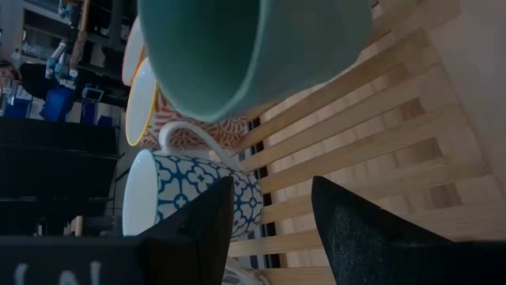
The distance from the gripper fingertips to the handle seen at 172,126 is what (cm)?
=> approx 12.6 centimetres
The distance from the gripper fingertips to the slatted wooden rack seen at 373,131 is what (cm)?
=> approx 10.0 centimetres
